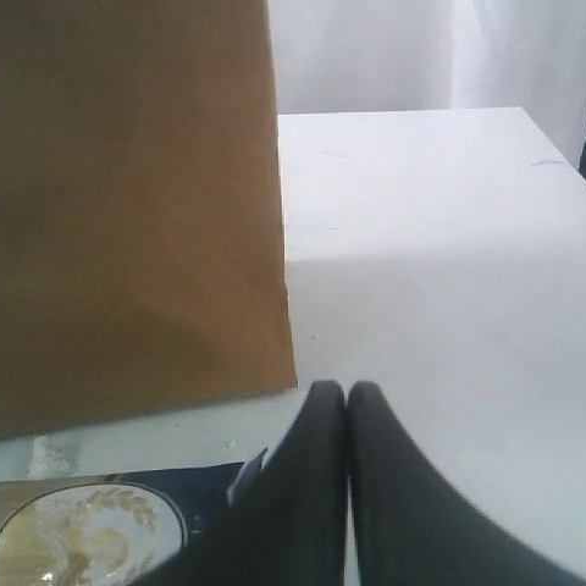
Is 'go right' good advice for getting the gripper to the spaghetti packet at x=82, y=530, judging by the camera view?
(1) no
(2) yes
(1)
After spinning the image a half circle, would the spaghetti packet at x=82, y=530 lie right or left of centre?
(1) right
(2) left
(1)
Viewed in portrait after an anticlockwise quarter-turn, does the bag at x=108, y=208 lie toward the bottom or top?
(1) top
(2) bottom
(2)
